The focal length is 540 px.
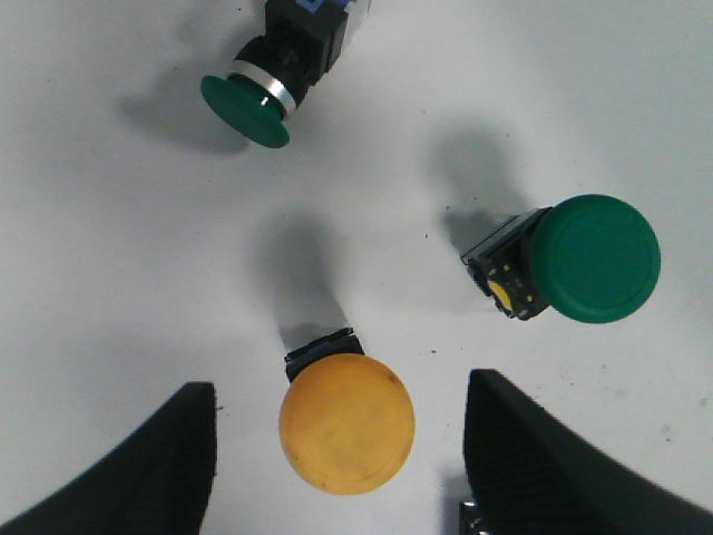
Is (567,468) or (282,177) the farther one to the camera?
(282,177)

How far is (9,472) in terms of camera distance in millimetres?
226

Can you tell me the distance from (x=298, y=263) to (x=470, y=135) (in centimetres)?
9.3

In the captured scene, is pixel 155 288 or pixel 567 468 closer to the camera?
pixel 567 468

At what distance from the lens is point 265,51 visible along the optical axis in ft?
0.65

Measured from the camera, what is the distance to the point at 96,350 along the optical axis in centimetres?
22.8

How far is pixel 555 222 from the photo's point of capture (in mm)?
165

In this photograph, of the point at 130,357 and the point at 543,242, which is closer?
the point at 543,242

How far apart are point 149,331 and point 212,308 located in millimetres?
27

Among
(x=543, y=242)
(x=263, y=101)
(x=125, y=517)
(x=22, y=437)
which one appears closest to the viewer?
(x=125, y=517)

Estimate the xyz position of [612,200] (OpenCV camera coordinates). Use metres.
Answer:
(0.077, -0.013, 0.166)

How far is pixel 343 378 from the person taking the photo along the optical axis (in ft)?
0.50

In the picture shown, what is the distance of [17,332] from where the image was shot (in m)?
0.23

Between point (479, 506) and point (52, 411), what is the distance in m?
0.20

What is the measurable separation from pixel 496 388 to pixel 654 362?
16.8 cm

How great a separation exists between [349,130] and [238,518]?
0.17 metres

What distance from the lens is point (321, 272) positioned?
0.23 metres

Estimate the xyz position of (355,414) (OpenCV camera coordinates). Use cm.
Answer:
(0.0, 4.8, 15.2)

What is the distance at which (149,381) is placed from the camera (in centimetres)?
22.9

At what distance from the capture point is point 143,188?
231mm

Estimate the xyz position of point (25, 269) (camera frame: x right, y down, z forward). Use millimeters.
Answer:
(-137, 11, 228)

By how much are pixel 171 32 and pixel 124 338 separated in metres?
0.13

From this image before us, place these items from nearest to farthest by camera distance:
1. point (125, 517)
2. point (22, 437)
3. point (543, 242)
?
point (125, 517) < point (543, 242) < point (22, 437)
